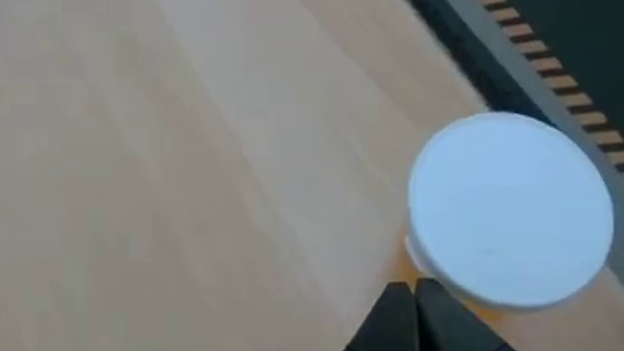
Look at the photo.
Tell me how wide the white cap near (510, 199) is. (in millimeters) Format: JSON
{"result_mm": 45}

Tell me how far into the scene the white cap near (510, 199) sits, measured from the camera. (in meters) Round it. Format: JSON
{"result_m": 0.12}

